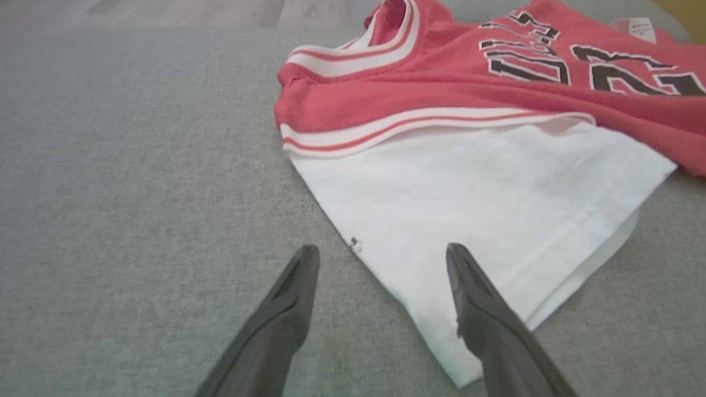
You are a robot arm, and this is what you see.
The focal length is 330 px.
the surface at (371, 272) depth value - 0.123 m
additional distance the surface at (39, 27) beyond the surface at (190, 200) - 1.036 m
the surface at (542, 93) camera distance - 0.170 m
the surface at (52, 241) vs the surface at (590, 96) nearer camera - the surface at (52, 241)
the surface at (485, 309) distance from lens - 0.074 m
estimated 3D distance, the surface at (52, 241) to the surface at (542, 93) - 0.237 m
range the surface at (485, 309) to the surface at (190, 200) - 0.128 m
